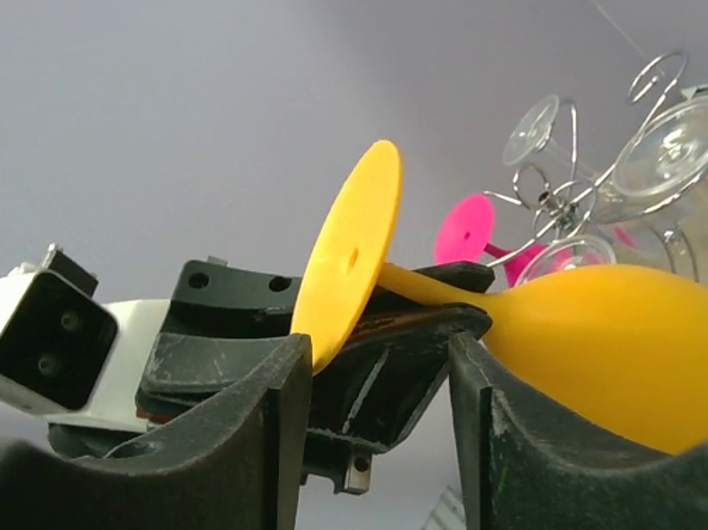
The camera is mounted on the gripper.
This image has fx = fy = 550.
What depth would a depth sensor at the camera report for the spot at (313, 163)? 73.0 cm.
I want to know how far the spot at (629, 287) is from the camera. 17.8 cm.
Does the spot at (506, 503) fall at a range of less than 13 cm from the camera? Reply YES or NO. YES.
